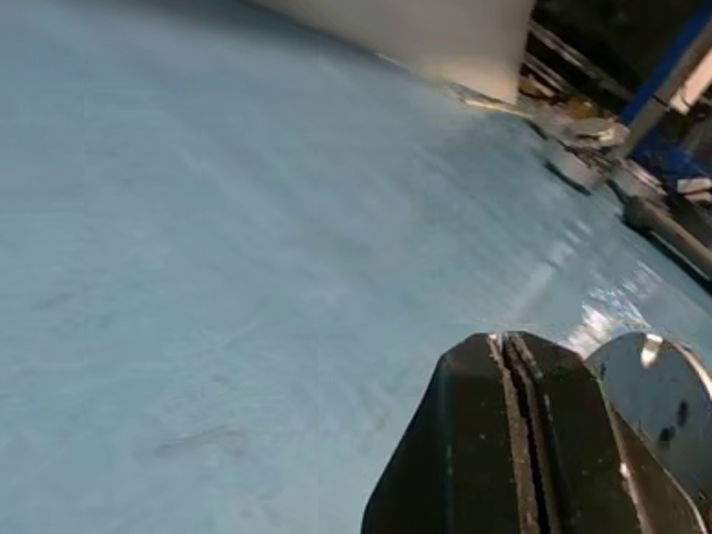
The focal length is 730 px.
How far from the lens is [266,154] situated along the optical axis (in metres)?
0.416

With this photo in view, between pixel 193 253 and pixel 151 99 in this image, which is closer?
pixel 193 253

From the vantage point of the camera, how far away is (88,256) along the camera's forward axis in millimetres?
253

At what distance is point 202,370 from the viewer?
0.769 feet

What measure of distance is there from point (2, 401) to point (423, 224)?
318mm

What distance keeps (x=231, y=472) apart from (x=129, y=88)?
25.2 cm

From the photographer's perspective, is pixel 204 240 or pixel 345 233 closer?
pixel 204 240

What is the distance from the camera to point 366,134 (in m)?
0.563

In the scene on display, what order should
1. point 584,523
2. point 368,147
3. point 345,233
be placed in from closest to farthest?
1. point 584,523
2. point 345,233
3. point 368,147

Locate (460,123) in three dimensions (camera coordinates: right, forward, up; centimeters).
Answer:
(11.9, 81.3, 16.1)

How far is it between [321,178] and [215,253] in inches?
5.89

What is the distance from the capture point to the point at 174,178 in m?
0.334

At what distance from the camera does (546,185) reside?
79.8cm

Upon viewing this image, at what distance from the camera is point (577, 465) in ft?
0.215

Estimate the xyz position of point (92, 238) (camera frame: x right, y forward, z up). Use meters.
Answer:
(-0.092, 0.262, 0.009)

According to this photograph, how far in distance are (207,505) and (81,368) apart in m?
0.054

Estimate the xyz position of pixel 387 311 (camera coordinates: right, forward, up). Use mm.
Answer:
(15, 339, -22)

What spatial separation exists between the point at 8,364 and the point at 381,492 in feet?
0.506

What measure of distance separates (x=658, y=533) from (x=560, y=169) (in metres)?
0.902

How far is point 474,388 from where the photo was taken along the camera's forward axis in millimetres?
76

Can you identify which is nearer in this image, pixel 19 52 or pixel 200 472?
pixel 200 472

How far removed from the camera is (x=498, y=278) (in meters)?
0.463

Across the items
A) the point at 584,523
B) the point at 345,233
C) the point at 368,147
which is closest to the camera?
the point at 584,523
